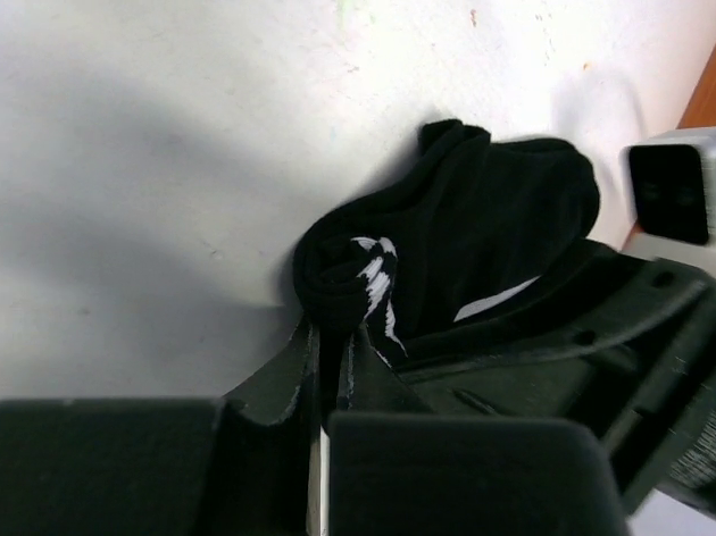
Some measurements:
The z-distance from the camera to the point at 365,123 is 15.2 centimeters.
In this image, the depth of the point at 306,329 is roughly 12.6 centimeters.
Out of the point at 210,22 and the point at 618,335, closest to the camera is the point at 210,22.
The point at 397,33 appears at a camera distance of 14.9 centimeters.
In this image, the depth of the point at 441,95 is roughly 17.3 centimeters.
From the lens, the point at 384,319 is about 15.4 centimeters away.
